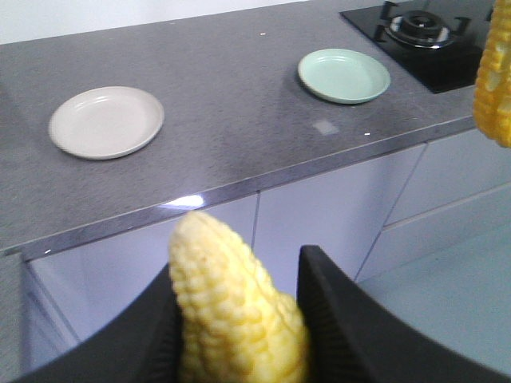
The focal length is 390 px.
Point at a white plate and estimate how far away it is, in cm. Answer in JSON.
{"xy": [107, 123], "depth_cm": 75.2}
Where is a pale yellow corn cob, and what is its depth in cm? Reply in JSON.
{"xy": [245, 334], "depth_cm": 8.7}
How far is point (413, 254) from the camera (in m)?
1.352
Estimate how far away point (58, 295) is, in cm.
69.6
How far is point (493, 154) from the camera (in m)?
1.037
